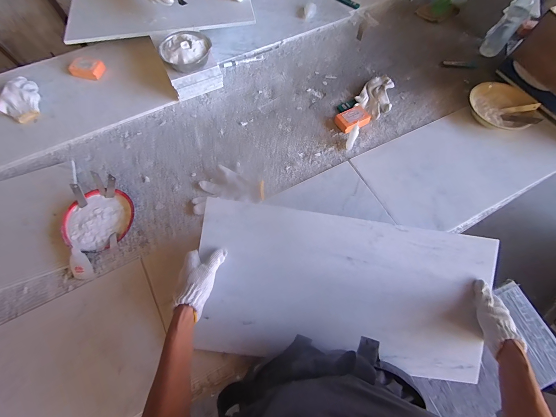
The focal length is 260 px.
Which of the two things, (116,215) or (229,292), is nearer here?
(229,292)

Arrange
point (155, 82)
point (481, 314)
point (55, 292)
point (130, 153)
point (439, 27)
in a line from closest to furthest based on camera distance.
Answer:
point (481, 314) → point (55, 292) → point (130, 153) → point (155, 82) → point (439, 27)

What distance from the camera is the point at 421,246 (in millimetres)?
525

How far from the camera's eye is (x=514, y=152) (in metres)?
0.770

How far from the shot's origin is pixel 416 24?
39.87 inches

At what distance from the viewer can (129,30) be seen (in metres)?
0.851

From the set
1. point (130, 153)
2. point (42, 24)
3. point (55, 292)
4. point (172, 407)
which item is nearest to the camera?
point (172, 407)

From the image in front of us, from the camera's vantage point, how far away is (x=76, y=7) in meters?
0.880

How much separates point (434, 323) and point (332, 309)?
216 mm

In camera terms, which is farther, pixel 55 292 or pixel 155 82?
pixel 155 82

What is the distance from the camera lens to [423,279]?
0.526 metres

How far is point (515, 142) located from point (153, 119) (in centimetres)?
109.9

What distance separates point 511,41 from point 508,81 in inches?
10.58

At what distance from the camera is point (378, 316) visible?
0.521m

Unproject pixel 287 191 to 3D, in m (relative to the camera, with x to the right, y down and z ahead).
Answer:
(0.025, -0.045, 0.682)

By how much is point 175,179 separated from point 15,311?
1.553 ft

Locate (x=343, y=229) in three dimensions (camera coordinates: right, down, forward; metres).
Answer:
(0.134, 0.042, 0.528)

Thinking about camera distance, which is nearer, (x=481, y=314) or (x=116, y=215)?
(x=481, y=314)

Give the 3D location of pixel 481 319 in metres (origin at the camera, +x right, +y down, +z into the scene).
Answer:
(0.386, 0.211, 0.489)

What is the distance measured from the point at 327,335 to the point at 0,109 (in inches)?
44.30

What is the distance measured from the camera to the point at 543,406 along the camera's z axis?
1.215 feet

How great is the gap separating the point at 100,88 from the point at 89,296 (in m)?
0.673

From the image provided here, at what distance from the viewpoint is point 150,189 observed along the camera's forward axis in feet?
2.355
